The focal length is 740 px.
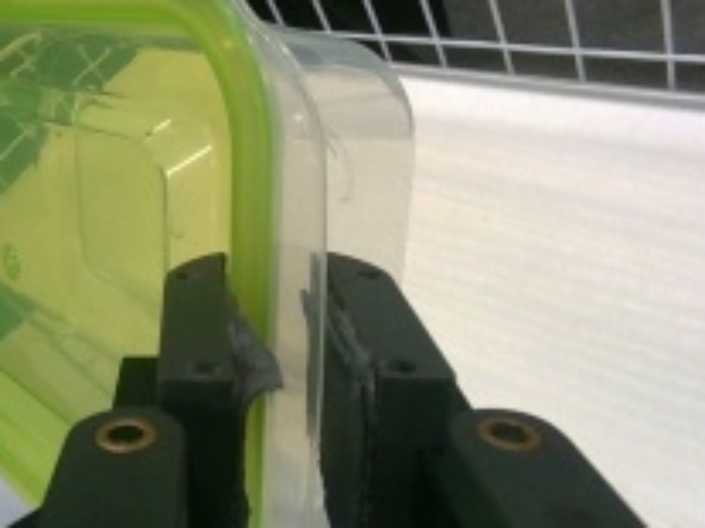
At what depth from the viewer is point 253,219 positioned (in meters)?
0.093

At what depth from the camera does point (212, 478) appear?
7.3 centimetres

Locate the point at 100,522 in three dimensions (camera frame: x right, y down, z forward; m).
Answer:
(-0.020, 0.020, 0.055)

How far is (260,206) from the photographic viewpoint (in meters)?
0.092

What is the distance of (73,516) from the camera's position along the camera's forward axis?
0.055 m

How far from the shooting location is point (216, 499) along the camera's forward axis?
73 mm

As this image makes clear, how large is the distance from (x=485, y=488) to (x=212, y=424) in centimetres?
2.7

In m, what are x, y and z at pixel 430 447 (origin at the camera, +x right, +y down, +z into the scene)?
(0.007, 0.018, 0.075)

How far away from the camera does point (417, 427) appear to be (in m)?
0.075

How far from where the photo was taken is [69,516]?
55 millimetres

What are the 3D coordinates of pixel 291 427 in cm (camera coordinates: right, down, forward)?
(-0.8, 2.1, 9.6)

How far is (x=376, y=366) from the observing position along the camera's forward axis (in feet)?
0.247

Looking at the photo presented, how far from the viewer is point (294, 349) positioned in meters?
0.095
